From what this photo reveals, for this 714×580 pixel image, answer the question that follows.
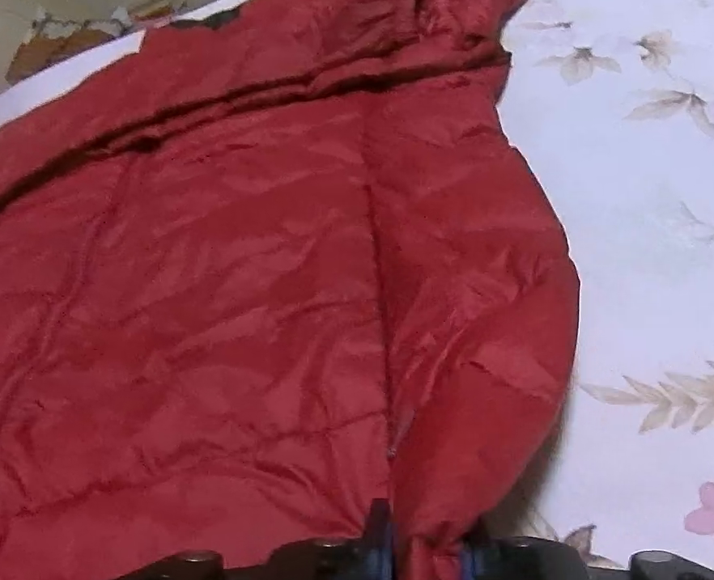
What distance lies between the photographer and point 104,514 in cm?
17.2

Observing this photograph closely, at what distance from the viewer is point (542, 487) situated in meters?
0.160

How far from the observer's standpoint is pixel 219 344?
217mm

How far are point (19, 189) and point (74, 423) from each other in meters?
0.287

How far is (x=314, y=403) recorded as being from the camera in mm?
184

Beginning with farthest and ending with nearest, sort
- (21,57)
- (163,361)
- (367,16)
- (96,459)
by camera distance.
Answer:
(21,57) > (367,16) > (163,361) > (96,459)

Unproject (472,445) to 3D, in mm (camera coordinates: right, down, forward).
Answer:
(25, 34, 127)

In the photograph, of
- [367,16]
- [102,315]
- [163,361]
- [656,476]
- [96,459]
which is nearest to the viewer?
[656,476]

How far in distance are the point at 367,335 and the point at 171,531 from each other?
0.296 ft

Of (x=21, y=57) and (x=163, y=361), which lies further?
(x=21, y=57)

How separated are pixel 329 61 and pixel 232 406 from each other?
0.867ft

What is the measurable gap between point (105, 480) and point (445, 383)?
121 millimetres

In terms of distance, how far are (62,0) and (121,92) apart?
1996 millimetres

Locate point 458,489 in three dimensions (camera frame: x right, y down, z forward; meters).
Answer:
(0.020, 0.041, 0.117)

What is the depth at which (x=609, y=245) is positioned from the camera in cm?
22.0

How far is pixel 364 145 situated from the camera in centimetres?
30.2

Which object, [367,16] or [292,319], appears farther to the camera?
[367,16]

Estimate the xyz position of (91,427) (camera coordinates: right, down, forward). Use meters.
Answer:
(-0.100, 0.048, 0.205)

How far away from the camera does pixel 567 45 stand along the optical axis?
363mm

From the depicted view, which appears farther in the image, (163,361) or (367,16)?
(367,16)

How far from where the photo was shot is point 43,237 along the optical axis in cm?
34.2

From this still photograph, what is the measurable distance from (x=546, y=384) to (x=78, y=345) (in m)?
0.201

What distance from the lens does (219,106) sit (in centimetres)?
37.9
